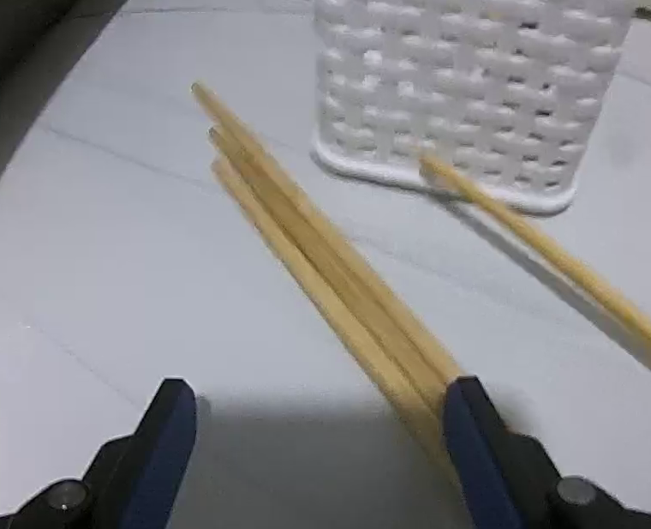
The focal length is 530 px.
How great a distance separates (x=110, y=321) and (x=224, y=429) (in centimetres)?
5.2

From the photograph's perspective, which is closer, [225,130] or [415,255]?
[415,255]

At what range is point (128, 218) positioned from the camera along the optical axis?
0.593 feet

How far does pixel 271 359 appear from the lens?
14.6 cm

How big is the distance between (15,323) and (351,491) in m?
0.119

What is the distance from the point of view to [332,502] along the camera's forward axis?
12.1 centimetres

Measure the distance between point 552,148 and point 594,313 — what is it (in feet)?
0.179

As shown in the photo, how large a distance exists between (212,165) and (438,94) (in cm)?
9.1

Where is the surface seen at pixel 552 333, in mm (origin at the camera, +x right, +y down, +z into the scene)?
(70, 21, 150)

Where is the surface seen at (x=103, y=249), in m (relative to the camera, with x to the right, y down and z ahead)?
(-0.077, -0.005, 0.171)

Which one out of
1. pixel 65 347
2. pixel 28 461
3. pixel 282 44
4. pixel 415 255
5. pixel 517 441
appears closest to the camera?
pixel 517 441

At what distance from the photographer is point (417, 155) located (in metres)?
0.175

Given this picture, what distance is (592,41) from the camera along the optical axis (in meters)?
0.124

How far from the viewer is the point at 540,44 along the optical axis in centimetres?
13.0

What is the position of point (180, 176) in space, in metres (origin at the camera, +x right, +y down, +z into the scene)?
(-0.055, -0.034, 0.194)

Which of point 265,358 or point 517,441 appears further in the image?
point 265,358

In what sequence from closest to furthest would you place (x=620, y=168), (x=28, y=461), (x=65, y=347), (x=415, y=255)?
(x=28, y=461), (x=65, y=347), (x=415, y=255), (x=620, y=168)

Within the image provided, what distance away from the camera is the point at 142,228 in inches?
6.98

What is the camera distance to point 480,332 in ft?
0.495

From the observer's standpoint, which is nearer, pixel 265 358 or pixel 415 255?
pixel 265 358

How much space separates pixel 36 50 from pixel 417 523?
32.3cm

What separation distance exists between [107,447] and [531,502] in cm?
7.9

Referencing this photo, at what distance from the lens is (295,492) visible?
0.402ft
